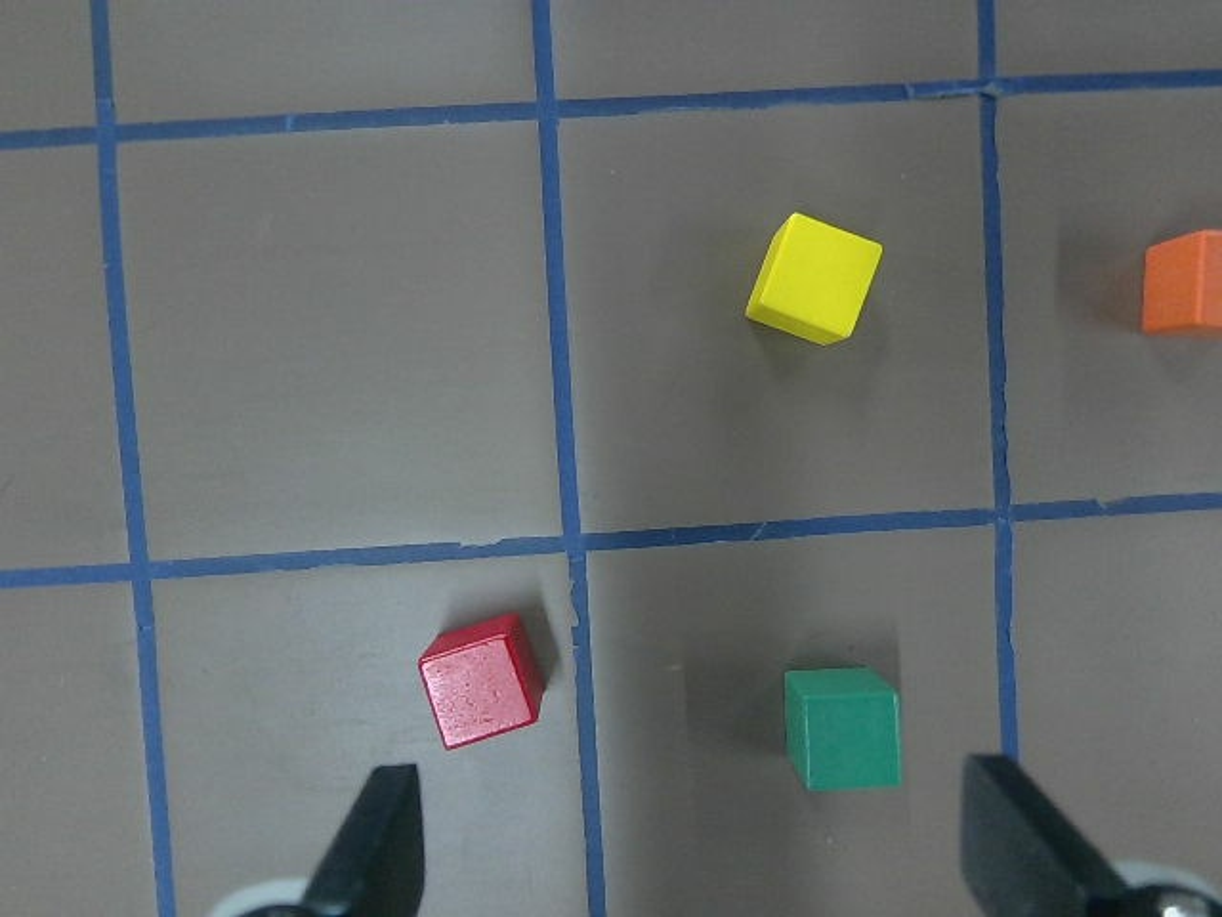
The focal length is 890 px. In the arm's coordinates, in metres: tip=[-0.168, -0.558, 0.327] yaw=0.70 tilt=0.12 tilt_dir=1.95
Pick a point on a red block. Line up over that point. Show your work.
Red block: pixel (480, 681)
Going straight down, the gripper lands at: (621, 568)
Error right in the picture ~ -0.073 m
Error up in the picture ~ -0.048 m
Picture right, in the arm's axes = (cos(yaw), sin(yaw)) = (cos(0.70), sin(0.70)) = (0.765, 0.644)
Picture up, in the arm's axes = (-sin(yaw), cos(yaw)) = (-0.644, 0.765)
Move = error right * picture right + error up * picture up = -0.073 * (0.765, 0.644) + (-0.048) * (-0.644, 0.765) = (-0.025, -0.084) m
New position = tip + move = (-0.168, -0.558) + (-0.025, -0.084) = (-0.193, -0.642) m
Length of the move = sqrt((-0.025)**2 + (-0.084)**2) = 0.088 m
Lined up to begin with (within 0.02 m)? 0.088 >= 0.02, so no
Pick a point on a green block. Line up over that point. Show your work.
Green block: pixel (841, 726)
Going straight down, the gripper lands at: (621, 568)
Error right in the picture ~ 0.108 m
Error up in the picture ~ -0.078 m
Picture right, in the arm's axes = (cos(yaw), sin(yaw)) = (cos(0.70), sin(0.70)) = (0.765, 0.644)
Picture up, in the arm's axes = (-sin(yaw), cos(yaw)) = (-0.644, 0.765)
Move = error right * picture right + error up * picture up = 0.108 * (0.765, 0.644) + (-0.078) * (-0.644, 0.765) = (0.133, 0.010) m
New position = tip + move = (-0.168, -0.558) + (0.133, 0.010) = (-0.035, -0.548) m
Length of the move = sqrt(0.133**2 + 0.010**2) = 0.133 m
Lined up to begin with (within 0.02 m)? 0.133 >= 0.02, so no
